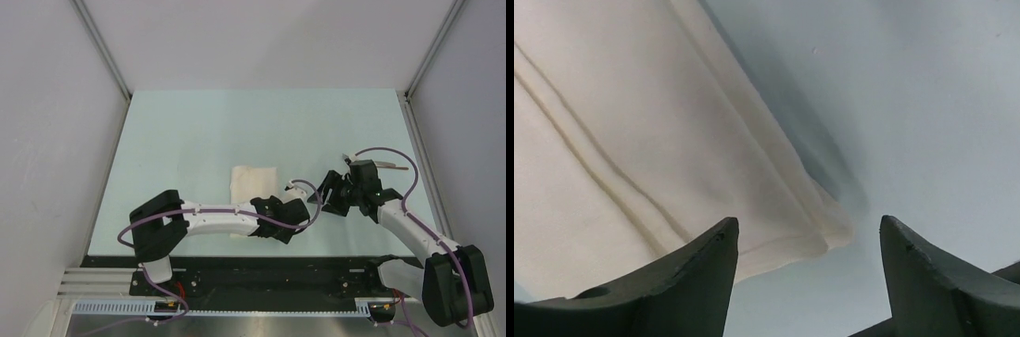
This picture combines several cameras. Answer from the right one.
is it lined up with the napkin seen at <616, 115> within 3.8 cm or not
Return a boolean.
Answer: False
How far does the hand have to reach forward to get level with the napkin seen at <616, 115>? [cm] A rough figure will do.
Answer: 5
